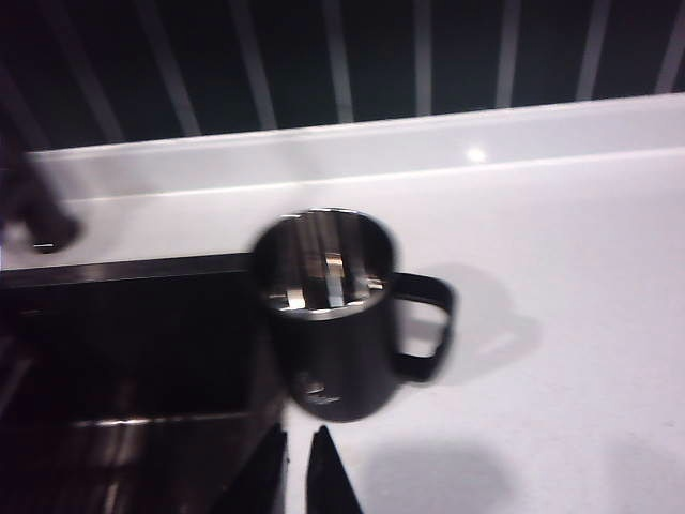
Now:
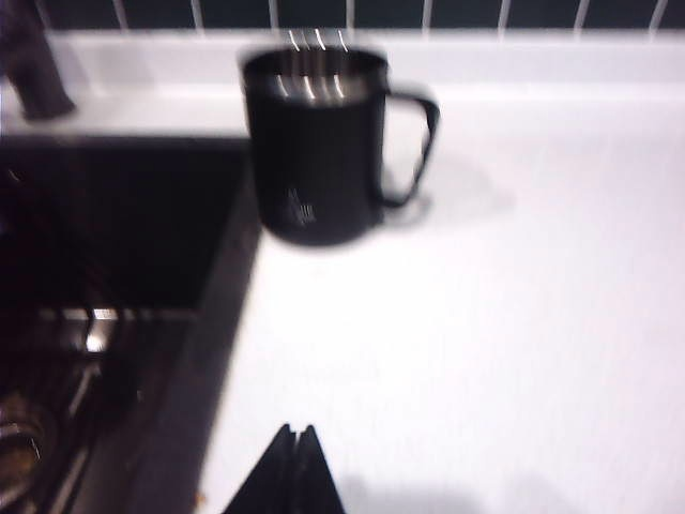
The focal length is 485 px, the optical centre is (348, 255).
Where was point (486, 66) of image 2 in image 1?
[493, 146]
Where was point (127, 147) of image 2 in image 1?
[138, 284]
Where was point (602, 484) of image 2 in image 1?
out of view
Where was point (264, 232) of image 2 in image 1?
[287, 397]
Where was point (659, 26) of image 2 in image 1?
[673, 89]
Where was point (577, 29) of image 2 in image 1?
[581, 100]
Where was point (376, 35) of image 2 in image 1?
[377, 126]
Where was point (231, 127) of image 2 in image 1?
[240, 245]
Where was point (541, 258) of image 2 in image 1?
[575, 413]
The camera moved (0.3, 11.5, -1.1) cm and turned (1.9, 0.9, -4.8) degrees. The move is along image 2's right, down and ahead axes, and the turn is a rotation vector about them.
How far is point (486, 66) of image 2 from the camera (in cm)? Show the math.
Same point in image 1: (493, 146)
Lens distortion: small
Without the rotation = (493, 146) rotated by (-1.9, -0.9, 4.8) degrees = (492, 175)
Disparity in y = 175 − 66 = 109 px
Pixels from centre = 175 − 255 = -80 px
Depth = (focal length × move down − pixels from centre × move ahead) / disparity = (485 × 11.5 − (-80) × (-1.1)) / 109 = (5577.5 − 88) / 109 = 5489.5 / 109 = 50.4 cm
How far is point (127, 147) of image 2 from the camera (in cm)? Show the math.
Same point in image 1: (138, 284)
Lens distortion: small
Without the rotation = (138, 284) rotated by (-1.9, -0.9, 4.8) degrees = (126, 282)
Disparity in y = 282 − 147 = 135 px
Pixels from centre = 282 − 255 = 27 px
Depth = (focal length × move down − pixels from centre × move ahead) / disparity = (485 × 11.5 − 27 × (-1.1)) / 135 = (5577.5 − (-29.7)) / 135 = 5607.2 / 135 = 41.5 cm
